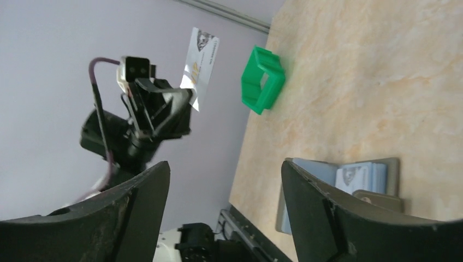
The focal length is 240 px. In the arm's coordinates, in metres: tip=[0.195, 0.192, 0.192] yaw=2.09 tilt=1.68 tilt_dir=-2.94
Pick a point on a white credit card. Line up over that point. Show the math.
White credit card: at (203, 46)
Where the gripper would land: (449, 228)
Offset right in the picture ≈ 0.030 m, ignoring height (the point only appears left of the landing spot because of the viewpoint)
Offset up in the picture ≈ 0.157 m
Picture right, in the arm's axes = (cos(yaw), sin(yaw)) = (cos(2.09), sin(2.09)) = (-0.496, 0.868)
Picture up, in the arm's axes = (-sin(yaw), cos(yaw)) = (-0.868, -0.496)
Move = offset right × picture right + offset up × picture up = 0.030 × (-0.496, 0.868) + 0.157 × (-0.868, -0.496) = (-0.151, -0.052) m
Target = tip + move = (0.195, 0.192) + (-0.151, -0.052) = (0.044, 0.140) m
Distance to move = √((-0.151)² + (-0.052)²) = 0.160 m
Lined up before the move (within 0.02 m)? 0.160 ≥ 0.02, so no
